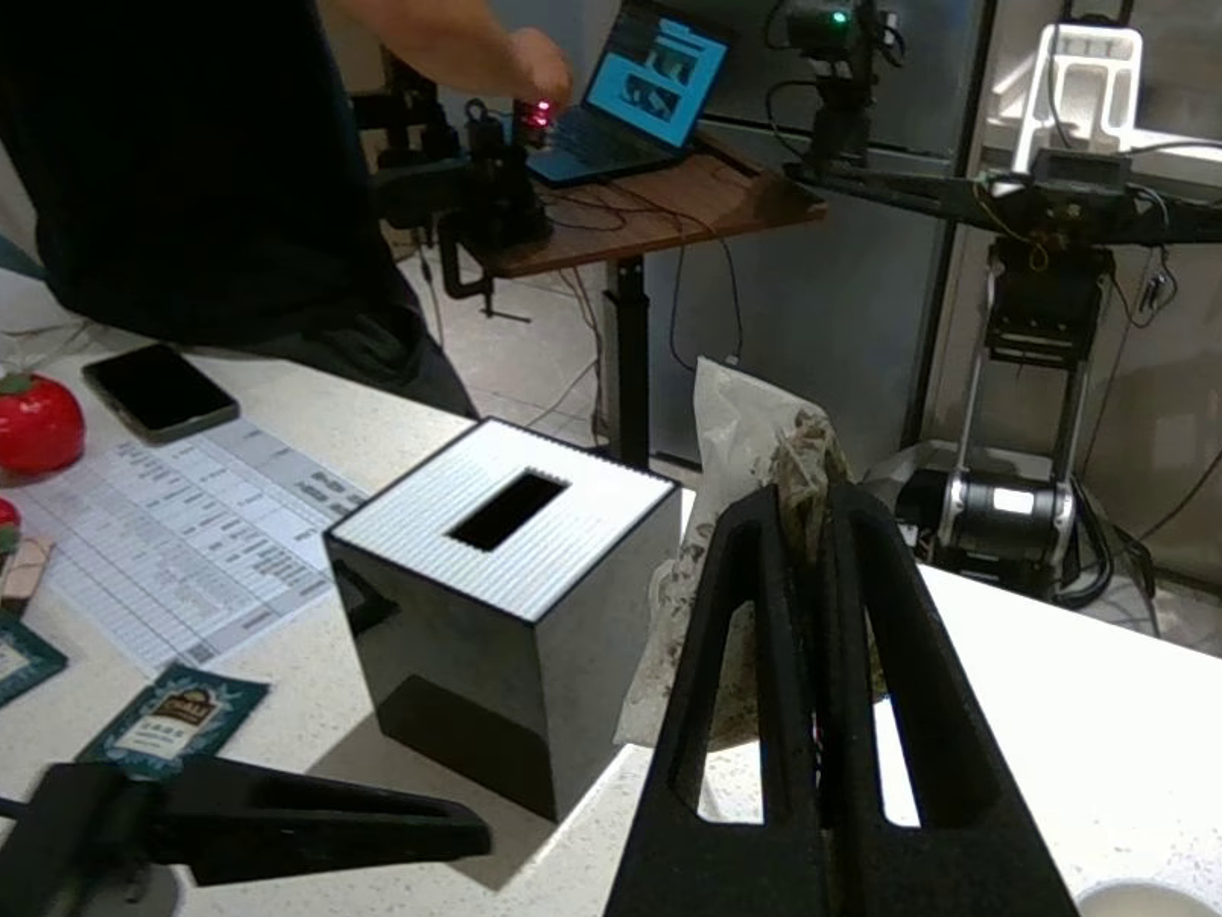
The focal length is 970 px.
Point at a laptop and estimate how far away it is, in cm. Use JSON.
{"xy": [655, 69], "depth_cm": 156.1}
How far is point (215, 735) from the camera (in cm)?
57.8
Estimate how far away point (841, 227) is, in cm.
163.7
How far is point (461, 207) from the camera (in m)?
1.251
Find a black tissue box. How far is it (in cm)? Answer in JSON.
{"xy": [500, 609], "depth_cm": 44.9}
